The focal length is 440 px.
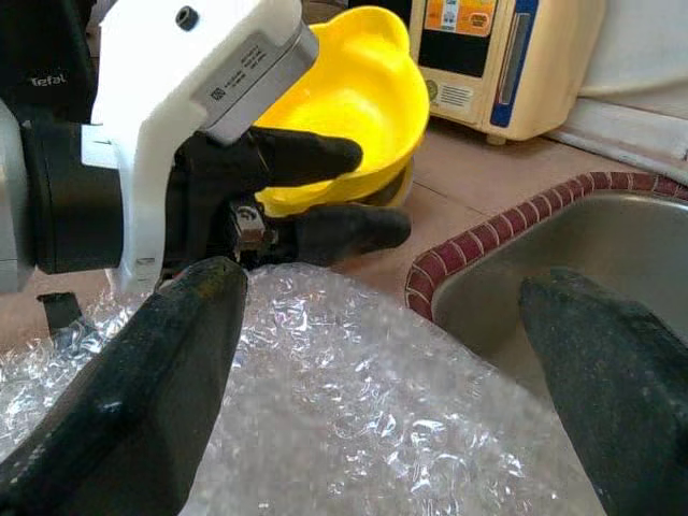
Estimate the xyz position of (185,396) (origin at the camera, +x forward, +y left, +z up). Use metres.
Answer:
(0.066, 0.024, -0.022)

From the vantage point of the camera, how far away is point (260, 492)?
106 millimetres

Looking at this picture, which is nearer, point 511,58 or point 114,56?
point 114,56

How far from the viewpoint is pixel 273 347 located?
136 mm

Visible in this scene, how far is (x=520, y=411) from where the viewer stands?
11.3cm

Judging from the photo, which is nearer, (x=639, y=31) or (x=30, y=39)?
(x=30, y=39)

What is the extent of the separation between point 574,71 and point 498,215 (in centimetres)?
18.7

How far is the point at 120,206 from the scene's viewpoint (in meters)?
0.127

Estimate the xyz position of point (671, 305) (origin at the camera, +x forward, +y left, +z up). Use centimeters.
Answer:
(37.4, -28.9, -4.7)

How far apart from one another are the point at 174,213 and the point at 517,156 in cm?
33.7

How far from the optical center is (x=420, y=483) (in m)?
0.104

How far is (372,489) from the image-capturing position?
10.5 cm

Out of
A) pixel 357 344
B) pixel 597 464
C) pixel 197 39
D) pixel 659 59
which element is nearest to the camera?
pixel 597 464

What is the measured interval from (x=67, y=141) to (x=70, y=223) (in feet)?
0.077

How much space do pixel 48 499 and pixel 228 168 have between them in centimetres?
11.3

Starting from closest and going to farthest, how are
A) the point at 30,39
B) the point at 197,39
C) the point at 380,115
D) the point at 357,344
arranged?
the point at 197,39 → the point at 357,344 → the point at 380,115 → the point at 30,39

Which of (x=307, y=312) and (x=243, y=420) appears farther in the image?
(x=307, y=312)

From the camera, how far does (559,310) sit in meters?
0.085

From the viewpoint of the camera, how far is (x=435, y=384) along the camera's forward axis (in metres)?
0.121

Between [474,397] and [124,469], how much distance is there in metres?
0.090

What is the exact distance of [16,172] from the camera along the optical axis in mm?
112

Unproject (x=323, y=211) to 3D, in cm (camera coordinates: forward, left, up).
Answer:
(17.2, 0.8, 1.7)

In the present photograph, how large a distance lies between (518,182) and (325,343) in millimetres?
272
